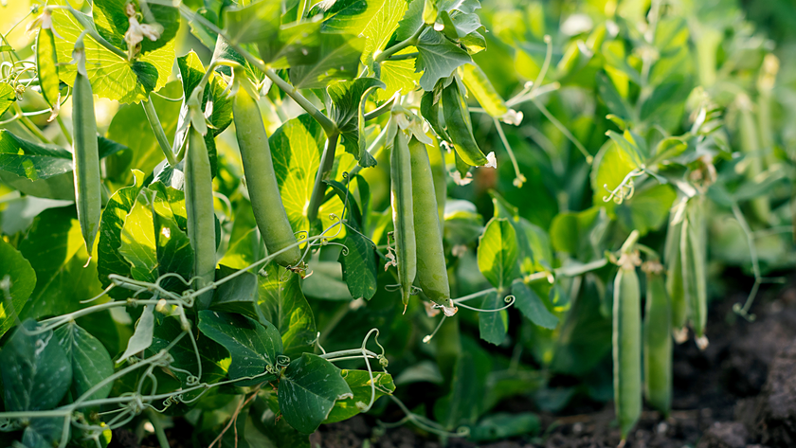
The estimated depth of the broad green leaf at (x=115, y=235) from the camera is 24.1 cm.
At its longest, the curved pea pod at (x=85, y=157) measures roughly 6.4 cm.
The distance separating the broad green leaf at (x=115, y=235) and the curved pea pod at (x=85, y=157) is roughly 3.6 cm.
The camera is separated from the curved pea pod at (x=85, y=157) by 21.6 cm.
